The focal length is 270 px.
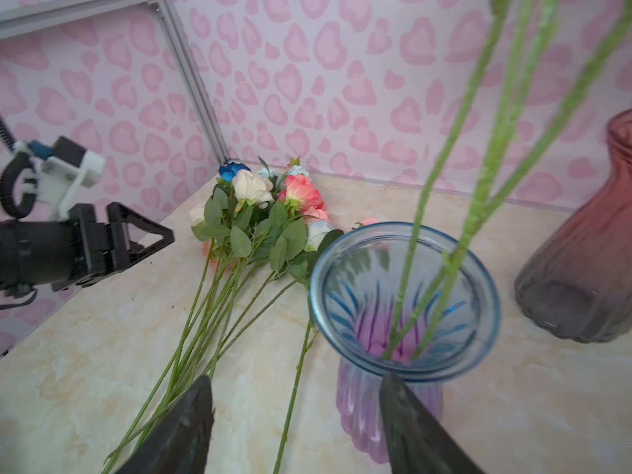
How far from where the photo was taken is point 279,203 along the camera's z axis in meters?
0.490

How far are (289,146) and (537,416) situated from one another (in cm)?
64.5

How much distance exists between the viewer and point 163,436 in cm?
6.4

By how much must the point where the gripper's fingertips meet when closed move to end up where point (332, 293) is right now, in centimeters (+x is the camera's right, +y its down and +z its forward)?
(1.9, -1.6, 8.4)

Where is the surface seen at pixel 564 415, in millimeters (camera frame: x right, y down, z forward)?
(249, 168, 287)

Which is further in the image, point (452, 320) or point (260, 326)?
point (260, 326)

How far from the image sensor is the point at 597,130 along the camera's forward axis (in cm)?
42.0

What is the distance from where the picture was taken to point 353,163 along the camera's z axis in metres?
0.645

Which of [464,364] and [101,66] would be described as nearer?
[464,364]

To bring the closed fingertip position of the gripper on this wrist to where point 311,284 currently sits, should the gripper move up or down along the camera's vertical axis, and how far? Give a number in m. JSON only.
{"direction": "up", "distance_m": 0.023}

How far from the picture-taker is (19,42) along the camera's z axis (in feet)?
1.387

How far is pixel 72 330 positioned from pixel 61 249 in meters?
0.330

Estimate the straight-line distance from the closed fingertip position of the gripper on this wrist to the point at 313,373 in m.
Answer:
0.274

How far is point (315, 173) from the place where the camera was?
0.694 meters

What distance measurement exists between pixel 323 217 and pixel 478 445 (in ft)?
1.127

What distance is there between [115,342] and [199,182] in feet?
1.664

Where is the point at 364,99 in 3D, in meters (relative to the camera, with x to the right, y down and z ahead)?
(0.095, -0.257, 0.541)

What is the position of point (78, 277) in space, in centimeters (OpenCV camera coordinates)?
(-23.0, 3.7, 23.8)

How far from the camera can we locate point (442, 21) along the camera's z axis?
0.419m

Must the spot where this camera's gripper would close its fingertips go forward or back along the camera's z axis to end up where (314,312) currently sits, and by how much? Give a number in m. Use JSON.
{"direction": "forward", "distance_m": 0.059}

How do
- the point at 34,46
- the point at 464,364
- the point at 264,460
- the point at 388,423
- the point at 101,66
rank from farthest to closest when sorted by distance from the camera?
the point at 101,66 > the point at 34,46 > the point at 264,460 > the point at 464,364 > the point at 388,423

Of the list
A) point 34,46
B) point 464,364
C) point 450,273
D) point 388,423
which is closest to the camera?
point 388,423

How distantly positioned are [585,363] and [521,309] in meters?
0.072

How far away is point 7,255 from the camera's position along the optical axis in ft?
0.644

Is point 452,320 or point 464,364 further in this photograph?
point 452,320

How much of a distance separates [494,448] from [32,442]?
0.562m

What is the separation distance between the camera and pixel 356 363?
13.2cm
